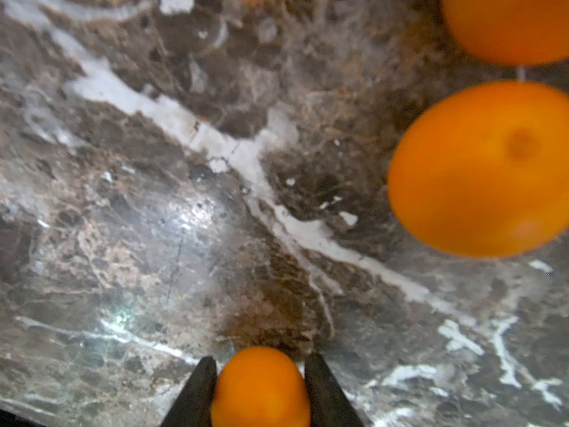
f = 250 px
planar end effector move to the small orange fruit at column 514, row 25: Right 4.0 cm / up 9.6 cm.
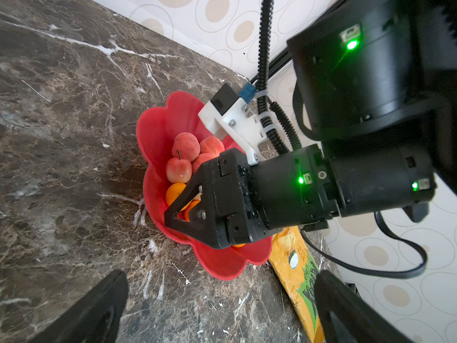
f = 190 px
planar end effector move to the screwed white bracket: Right 1.9 cm / up 3.9 cm.
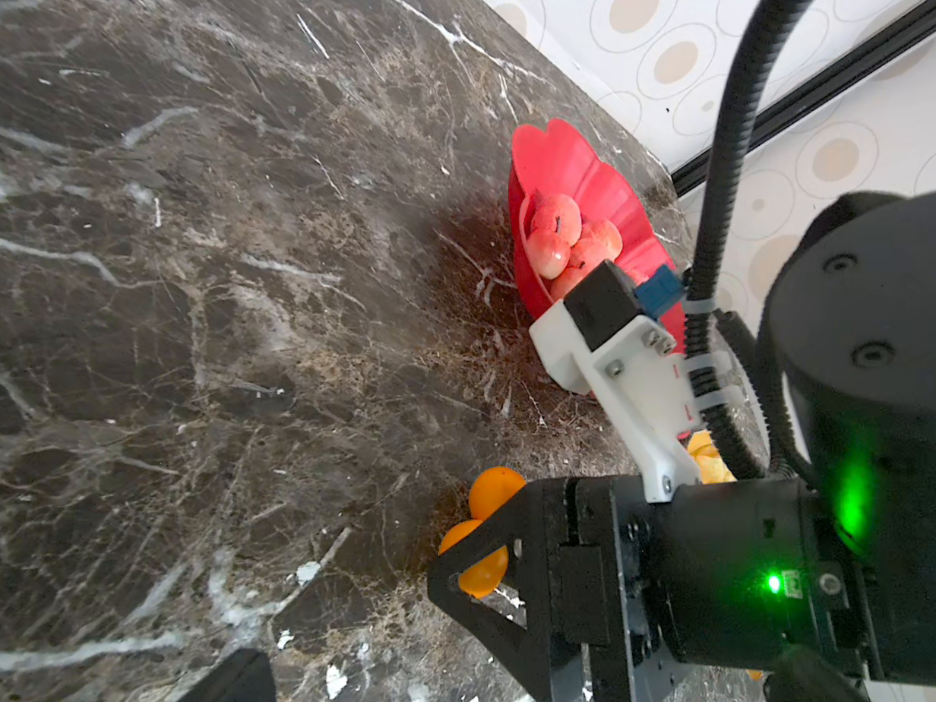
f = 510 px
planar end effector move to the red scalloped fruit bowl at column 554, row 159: Right 2.9 cm / up 5.3 cm.
